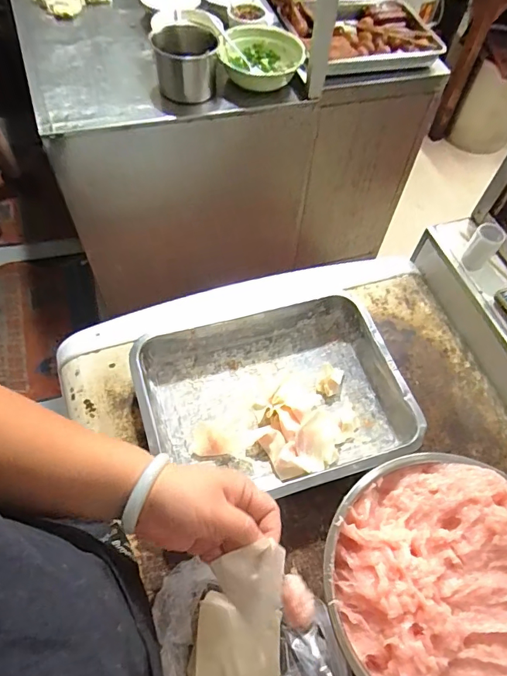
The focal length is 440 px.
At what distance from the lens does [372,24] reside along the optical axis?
4.311 ft

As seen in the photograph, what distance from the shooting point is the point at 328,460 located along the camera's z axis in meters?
0.492

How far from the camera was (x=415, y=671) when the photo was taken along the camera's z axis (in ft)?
1.020

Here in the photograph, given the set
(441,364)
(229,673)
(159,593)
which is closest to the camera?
(229,673)

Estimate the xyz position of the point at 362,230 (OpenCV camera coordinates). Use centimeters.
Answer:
(41.3, -38.6, 169.3)

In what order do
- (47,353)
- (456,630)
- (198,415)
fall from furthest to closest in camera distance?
1. (47,353)
2. (198,415)
3. (456,630)

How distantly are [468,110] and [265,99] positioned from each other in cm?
177.2

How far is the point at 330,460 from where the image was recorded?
494mm

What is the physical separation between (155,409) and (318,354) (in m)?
0.227

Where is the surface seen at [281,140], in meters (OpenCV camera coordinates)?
(0.082, -0.526, 1.277)

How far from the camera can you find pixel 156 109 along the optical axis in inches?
44.03

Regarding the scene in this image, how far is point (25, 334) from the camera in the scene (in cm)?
166.9

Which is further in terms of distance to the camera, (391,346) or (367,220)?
(367,220)

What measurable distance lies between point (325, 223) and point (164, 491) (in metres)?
1.404

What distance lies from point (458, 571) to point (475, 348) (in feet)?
1.145

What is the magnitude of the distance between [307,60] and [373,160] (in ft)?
1.343

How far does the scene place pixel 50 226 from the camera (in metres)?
1.935

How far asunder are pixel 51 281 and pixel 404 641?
186.5 cm

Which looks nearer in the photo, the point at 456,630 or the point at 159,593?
the point at 456,630

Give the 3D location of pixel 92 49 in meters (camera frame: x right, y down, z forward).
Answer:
(-0.386, -0.685, 1.188)

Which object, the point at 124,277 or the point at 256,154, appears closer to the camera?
the point at 256,154

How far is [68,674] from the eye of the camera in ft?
0.654

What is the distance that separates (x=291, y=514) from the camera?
1.558ft
